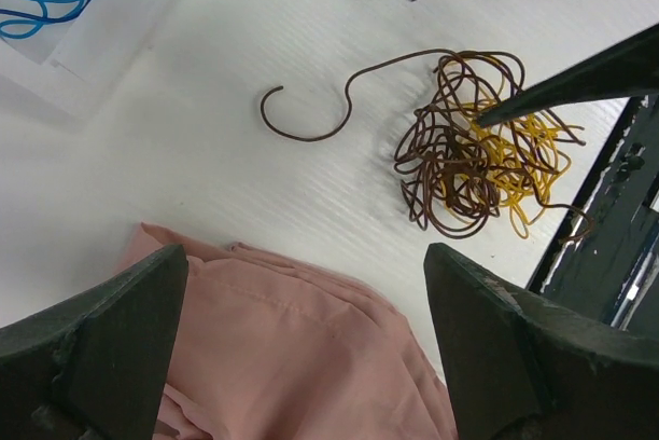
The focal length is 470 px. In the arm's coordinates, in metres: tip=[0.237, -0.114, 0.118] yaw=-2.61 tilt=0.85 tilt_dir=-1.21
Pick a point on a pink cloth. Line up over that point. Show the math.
Pink cloth: pixel (302, 373)
Spot straight below the gripper: (268, 218)
Gap right in the picture ≈ 0.017 m
Gap up in the picture ≈ -0.086 m
Picture right, in the arm's axes = (cos(yaw), sin(yaw)) = (cos(-2.61), sin(-2.61)) = (-0.862, -0.507)
Picture up, in the arm's axes = (-sin(yaw), cos(yaw)) = (0.507, -0.862)
Move = gap right × picture right + gap up × picture up = 0.017 × (-0.862, -0.507) + (-0.086) × (0.507, -0.862) = (-0.058, 0.066) m
Goal = tip + move = (0.237, -0.114) + (-0.058, 0.066) = (0.179, -0.048) m
Distance to move = √((-0.058)² + 0.066²) = 0.088 m
Already lined up (within 0.02 m)? 0.088 ≥ 0.02, so no
